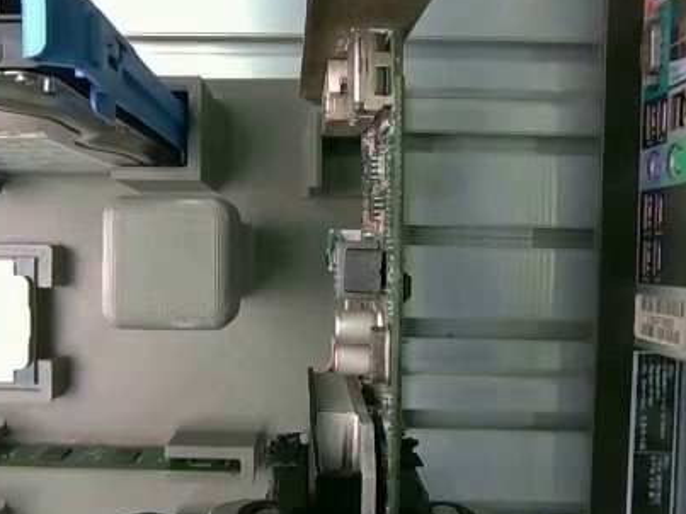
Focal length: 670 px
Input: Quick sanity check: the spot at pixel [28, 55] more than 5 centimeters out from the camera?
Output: Yes
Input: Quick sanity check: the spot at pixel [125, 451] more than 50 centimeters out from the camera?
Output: No
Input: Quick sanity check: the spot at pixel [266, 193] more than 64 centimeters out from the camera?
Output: No
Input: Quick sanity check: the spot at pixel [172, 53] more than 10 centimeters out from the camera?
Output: Yes
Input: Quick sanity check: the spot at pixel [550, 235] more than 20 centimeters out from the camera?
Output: Yes
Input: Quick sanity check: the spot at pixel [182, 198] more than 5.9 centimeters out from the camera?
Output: Yes
